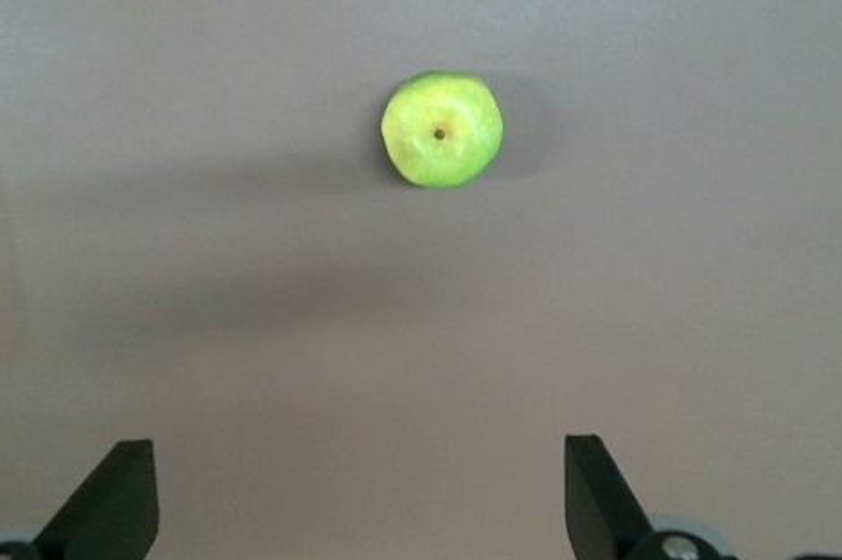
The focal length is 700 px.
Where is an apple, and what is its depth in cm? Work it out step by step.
Position in the image: (444, 130)
Opposite edges: (386, 147), (498, 109)
Span in pixels = sqrt((498 - 386)^2 + (147 - 109)^2) = 118 px
Actual span ≈ 7.6 cm
Distance from the camera = focal length * actual span / span in pixels = 700 * 7.6 / 118 = 45.1 cm
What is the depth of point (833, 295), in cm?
51.0
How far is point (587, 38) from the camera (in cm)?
48.2
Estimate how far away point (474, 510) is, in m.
0.554
